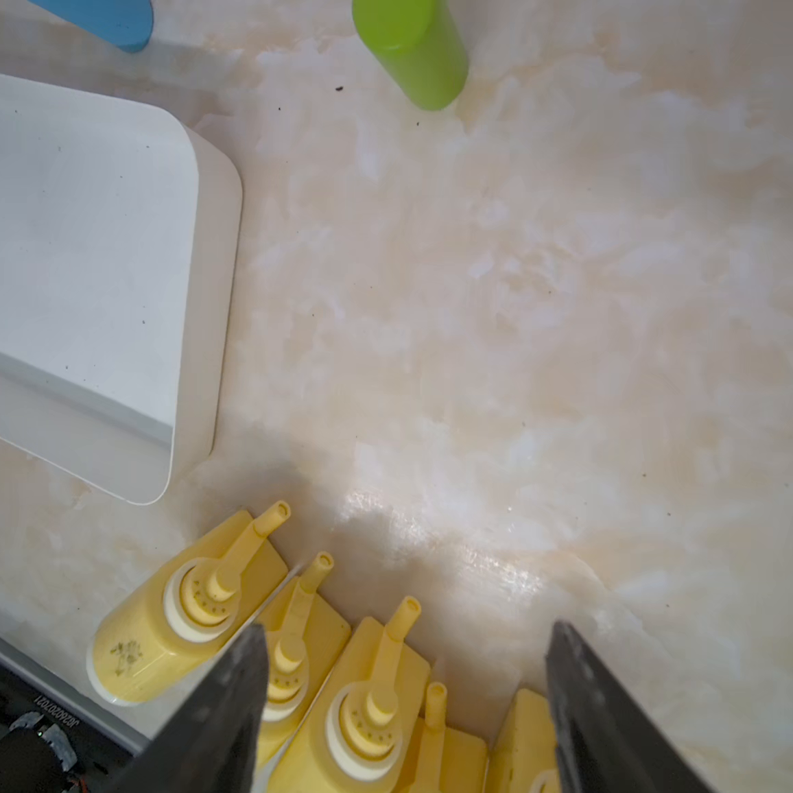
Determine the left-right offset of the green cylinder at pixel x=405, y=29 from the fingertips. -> 0.2cm left.
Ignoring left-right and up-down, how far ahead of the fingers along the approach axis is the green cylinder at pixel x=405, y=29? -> 12.5cm.
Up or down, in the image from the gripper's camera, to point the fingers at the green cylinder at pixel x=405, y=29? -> Up.
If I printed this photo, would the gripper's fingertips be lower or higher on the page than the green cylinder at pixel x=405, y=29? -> Lower.
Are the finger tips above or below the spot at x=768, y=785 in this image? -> Above.
